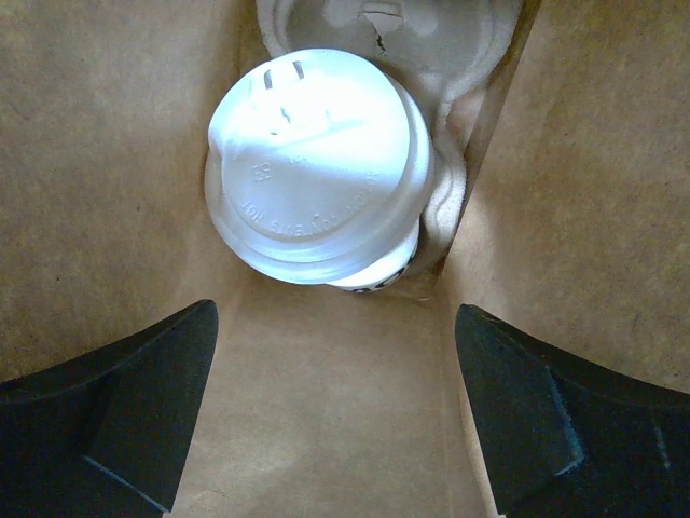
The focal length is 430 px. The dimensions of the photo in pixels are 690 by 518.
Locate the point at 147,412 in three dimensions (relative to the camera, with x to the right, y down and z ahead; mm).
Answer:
(-44, 35, 96)

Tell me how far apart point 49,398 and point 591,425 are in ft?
0.283

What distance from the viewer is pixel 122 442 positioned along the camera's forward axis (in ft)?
0.280

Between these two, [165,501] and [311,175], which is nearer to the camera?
[165,501]

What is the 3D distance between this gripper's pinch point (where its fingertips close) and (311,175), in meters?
0.049

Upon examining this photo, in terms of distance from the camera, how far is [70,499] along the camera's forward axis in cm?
7.1

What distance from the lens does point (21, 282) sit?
0.084 meters

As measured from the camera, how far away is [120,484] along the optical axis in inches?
3.33

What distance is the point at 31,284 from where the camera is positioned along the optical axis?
85mm

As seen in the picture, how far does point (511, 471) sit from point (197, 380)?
0.296 feet

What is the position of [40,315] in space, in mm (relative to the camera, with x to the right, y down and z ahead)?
(-63, 12, 88)

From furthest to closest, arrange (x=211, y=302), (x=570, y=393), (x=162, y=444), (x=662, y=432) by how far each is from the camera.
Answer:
(x=211, y=302), (x=162, y=444), (x=570, y=393), (x=662, y=432)

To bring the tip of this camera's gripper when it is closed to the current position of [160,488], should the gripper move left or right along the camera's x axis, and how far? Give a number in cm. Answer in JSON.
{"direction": "left", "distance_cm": 4.2}

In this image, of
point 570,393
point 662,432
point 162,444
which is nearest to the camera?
point 662,432

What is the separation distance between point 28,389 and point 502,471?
0.341 ft

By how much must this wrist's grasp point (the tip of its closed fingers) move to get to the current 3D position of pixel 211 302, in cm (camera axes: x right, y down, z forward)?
(-4.2, -0.3, -0.4)

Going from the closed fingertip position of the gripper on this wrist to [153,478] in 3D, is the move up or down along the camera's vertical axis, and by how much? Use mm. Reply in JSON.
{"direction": "down", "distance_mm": 34}

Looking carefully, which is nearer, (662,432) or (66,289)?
(662,432)

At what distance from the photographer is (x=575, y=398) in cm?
7.4

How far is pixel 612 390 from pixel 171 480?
0.347ft

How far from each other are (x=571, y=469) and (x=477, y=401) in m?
0.051

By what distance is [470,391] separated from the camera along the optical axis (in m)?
0.131

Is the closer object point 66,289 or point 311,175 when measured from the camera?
point 66,289

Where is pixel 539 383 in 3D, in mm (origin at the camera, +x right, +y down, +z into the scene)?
(40, 26, 86)

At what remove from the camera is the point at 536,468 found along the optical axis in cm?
8.7

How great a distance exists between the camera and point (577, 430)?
0.073 meters
